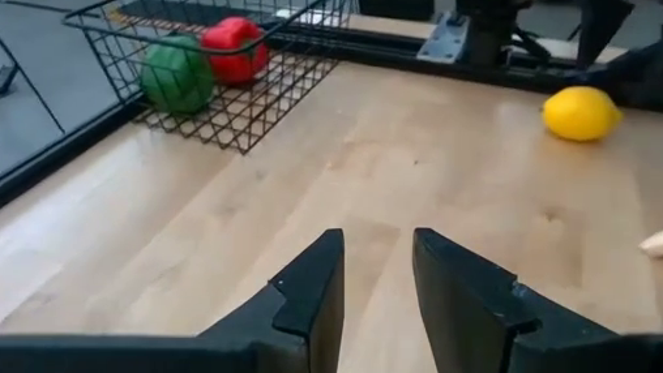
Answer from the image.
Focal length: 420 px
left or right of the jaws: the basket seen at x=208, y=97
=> left
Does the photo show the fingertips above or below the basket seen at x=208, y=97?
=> below
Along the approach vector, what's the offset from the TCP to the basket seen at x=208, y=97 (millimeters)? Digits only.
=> 404
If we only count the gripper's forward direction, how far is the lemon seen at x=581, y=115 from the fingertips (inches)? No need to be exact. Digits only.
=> 13
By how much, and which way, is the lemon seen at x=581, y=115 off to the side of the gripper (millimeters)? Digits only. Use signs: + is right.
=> 229
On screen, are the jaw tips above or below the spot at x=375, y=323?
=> above
